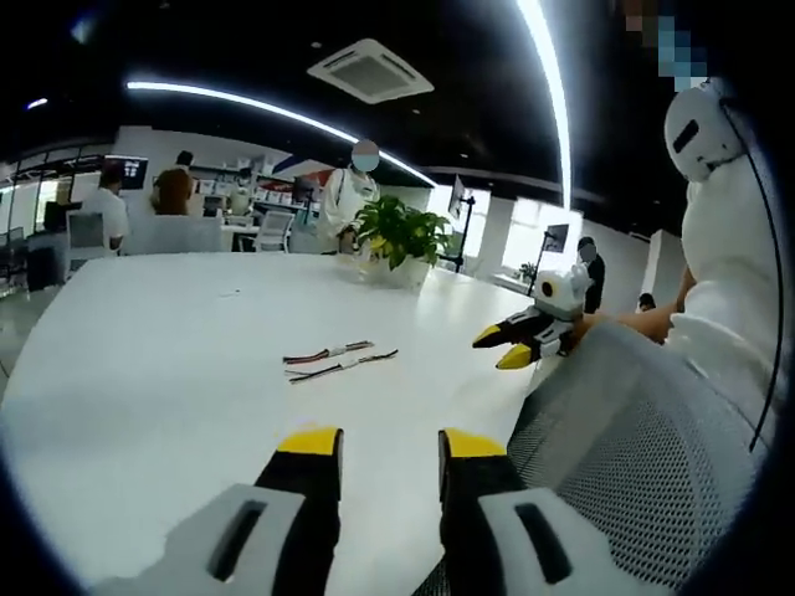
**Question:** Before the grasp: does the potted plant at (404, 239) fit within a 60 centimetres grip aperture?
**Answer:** Yes.

